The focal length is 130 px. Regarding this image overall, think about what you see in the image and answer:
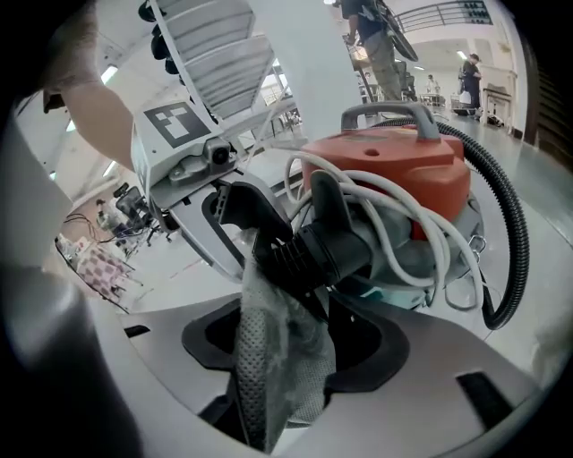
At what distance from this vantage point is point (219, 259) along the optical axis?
117mm

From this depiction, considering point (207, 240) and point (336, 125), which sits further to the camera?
point (336, 125)

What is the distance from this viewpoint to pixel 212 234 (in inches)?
4.79

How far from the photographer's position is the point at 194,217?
0.119m

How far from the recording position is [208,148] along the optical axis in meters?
0.122

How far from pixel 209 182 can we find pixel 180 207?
4.2 centimetres

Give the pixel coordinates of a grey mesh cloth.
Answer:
(278, 359)

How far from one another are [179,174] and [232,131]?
0.771 meters

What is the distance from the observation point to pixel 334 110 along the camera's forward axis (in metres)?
0.474

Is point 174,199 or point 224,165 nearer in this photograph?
point 174,199

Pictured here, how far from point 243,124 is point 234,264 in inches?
33.26

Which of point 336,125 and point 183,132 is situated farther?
point 336,125

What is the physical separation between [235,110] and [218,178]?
7.616 ft

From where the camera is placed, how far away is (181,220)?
112mm

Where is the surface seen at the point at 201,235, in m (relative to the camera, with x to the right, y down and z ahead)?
(-0.088, 0.007, 0.117)

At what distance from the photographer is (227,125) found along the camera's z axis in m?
0.591

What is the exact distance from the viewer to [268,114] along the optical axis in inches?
24.93

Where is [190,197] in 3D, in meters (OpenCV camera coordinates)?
(-0.108, -0.033, 0.122)
